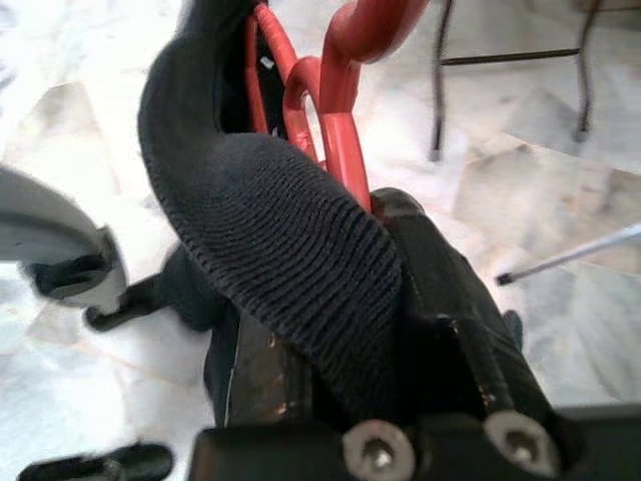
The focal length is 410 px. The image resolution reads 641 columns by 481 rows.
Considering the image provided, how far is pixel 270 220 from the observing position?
6.5 cm

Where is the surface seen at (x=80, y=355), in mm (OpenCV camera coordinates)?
(-455, 229, 758)

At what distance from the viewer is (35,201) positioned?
376 mm

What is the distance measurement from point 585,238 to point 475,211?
296 mm

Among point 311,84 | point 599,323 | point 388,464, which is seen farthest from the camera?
point 599,323

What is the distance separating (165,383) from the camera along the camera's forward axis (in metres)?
0.76

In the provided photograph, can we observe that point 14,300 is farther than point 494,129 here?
No

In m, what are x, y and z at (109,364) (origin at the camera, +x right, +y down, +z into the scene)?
(-0.400, 0.246, 0.759)

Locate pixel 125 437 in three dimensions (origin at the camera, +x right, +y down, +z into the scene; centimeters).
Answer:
(-35.1, 36.6, 72.1)

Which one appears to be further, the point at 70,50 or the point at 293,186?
the point at 70,50

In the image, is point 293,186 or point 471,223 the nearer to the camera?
point 293,186

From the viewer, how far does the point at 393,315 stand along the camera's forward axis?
6.0 centimetres

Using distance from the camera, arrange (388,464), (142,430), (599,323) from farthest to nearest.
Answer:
(599,323) → (142,430) → (388,464)

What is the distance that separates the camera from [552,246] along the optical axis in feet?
3.26

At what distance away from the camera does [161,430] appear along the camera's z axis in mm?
733

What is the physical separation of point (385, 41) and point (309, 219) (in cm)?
3.0

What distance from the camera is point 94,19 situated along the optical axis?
104.6cm

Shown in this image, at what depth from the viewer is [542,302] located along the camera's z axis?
36.97 inches

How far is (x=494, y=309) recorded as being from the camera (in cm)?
6.5

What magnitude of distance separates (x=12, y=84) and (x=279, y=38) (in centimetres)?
112.0

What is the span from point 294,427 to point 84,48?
1222mm

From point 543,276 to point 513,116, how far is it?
1.511ft

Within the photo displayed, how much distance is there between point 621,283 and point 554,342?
25.7 cm
